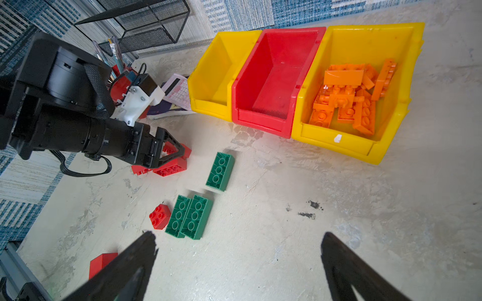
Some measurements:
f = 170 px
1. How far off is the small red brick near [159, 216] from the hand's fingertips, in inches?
about 11 inches
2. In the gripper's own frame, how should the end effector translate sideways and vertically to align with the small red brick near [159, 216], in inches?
6 inches to the left and 7 inches down
